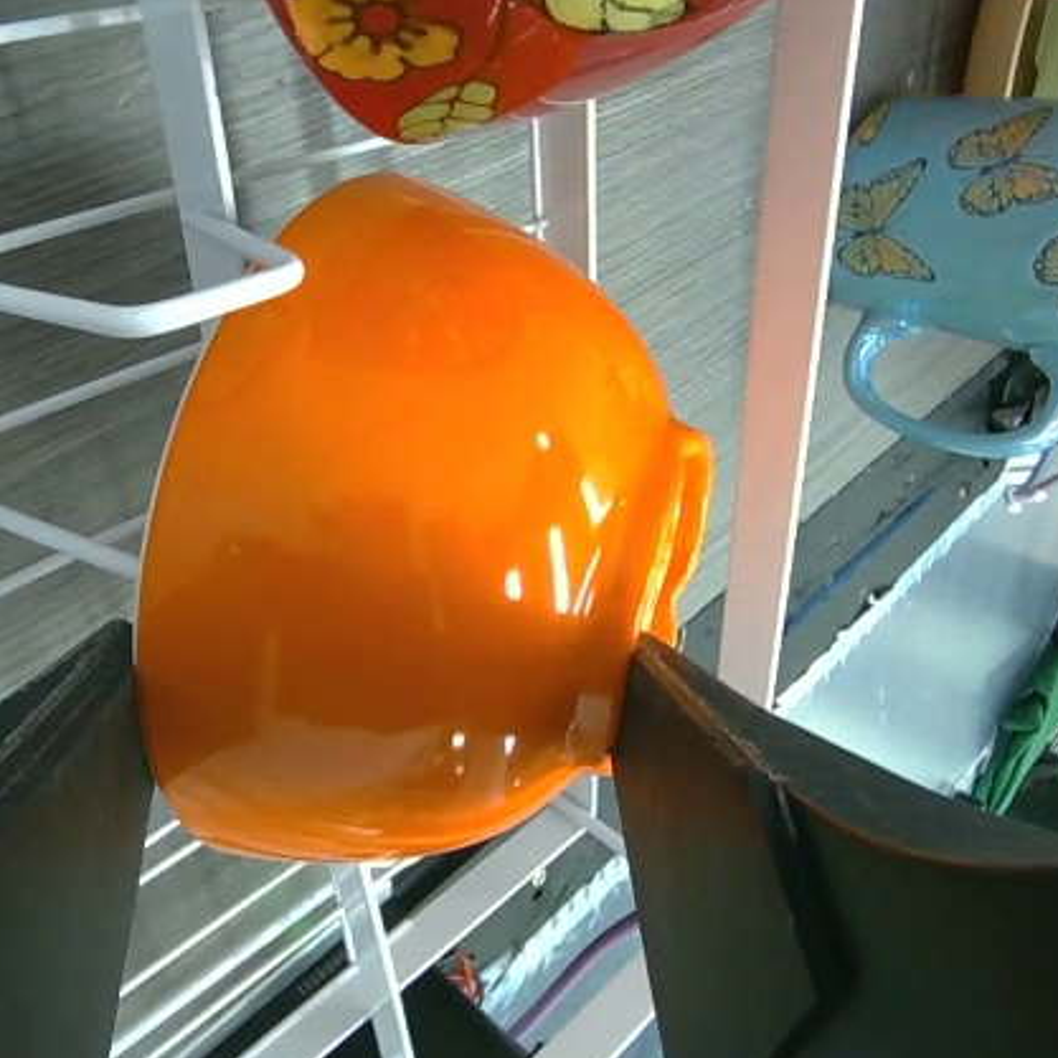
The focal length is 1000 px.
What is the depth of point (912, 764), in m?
0.778
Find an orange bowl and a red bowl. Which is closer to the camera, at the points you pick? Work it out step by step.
Orange bowl: at (430, 511), depth ≈ 11.9 cm
Red bowl: at (440, 26), depth ≈ 9.9 cm
Depths: 9.9 < 11.9
Closer: red bowl
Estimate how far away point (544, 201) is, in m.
0.213
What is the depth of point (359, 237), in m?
0.130
